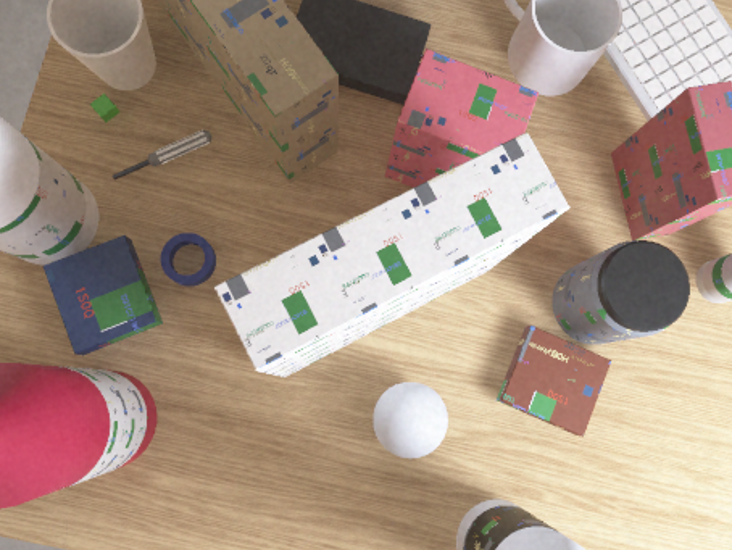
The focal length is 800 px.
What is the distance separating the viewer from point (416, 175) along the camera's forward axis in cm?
73.8

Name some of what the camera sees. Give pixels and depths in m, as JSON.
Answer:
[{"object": "mug", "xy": [568, 21], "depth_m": 0.802}, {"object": "box", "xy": [223, 7], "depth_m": 0.593}, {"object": "screwdriver", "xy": [171, 152], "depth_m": 0.767}]

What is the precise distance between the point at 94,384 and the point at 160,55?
1.164 ft

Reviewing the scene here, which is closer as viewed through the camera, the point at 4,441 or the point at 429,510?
the point at 4,441

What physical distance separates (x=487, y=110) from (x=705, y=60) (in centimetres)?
31.8

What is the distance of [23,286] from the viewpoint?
0.758 m

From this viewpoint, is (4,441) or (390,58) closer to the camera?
(4,441)

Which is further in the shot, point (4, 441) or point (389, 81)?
point (389, 81)

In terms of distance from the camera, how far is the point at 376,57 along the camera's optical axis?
30.46 inches

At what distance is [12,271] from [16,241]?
0.121 m

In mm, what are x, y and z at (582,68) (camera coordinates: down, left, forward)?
(-194, -203, 739)

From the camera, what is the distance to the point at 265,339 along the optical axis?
47.8cm

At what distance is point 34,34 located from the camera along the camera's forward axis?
1.448m

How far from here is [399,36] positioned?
778 mm

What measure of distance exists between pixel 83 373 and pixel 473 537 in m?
0.337

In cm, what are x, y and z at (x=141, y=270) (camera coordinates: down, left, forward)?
(-0.5, 20.6, 75.3)

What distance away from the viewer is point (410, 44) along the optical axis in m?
0.777

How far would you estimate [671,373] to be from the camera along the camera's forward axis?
76.9 cm
